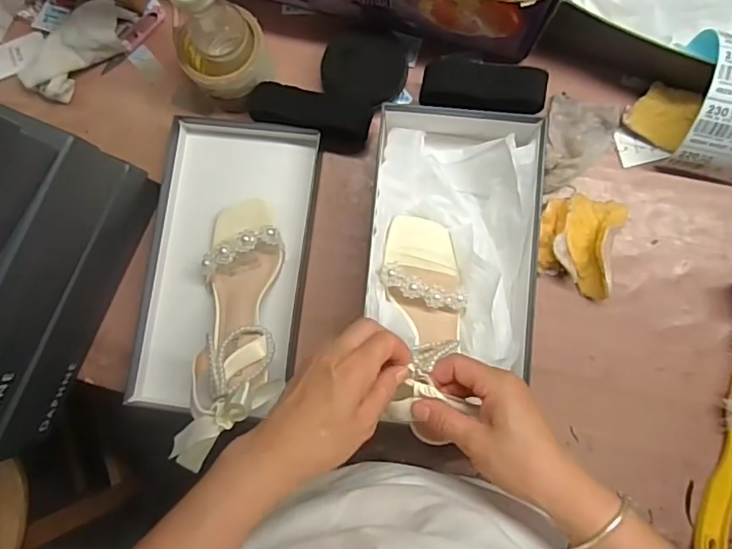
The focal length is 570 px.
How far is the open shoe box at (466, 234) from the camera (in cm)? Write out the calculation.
Edge pixels: (450, 110), (429, 369)
True span ≈ 25.8 cm
Apparent span = √((450 − 429)² + (369 − 110)²) = 260 px
Depth = focal length × true span ÷ apparent span = 570 × 25.8 ÷ 260 = 56.6 cm
